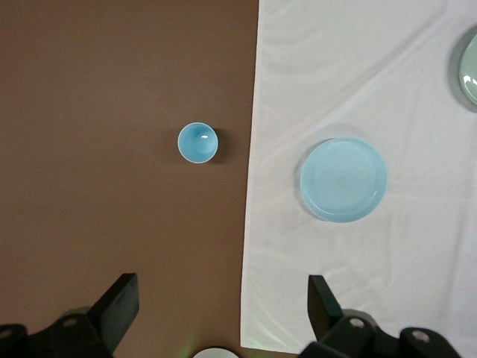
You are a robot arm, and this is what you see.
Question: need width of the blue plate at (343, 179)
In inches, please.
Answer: 7.4 in

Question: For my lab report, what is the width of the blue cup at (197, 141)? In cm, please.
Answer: 8.6 cm

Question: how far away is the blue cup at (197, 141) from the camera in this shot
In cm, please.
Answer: 62.5 cm

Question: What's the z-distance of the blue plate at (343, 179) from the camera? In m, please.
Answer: 0.626 m

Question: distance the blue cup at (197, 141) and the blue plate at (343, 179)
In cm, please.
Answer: 32.7 cm

